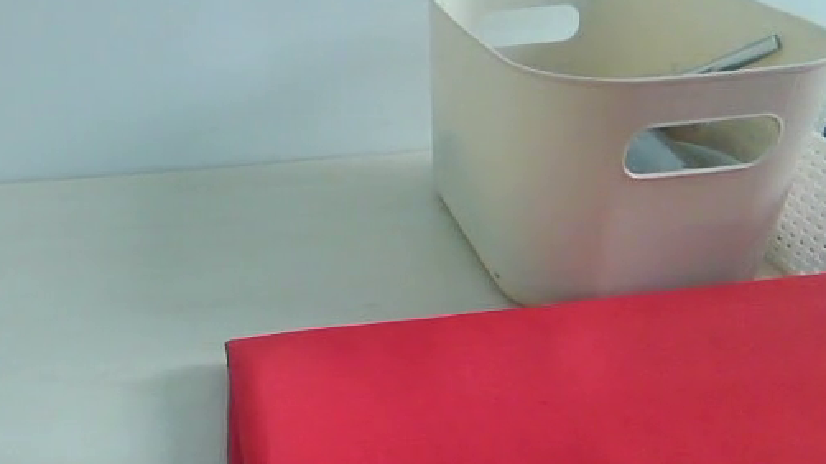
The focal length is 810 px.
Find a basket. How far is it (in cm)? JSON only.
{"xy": [538, 122], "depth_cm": 40.8}
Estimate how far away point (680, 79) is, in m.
0.374
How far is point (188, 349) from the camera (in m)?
0.459
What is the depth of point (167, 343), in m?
0.466
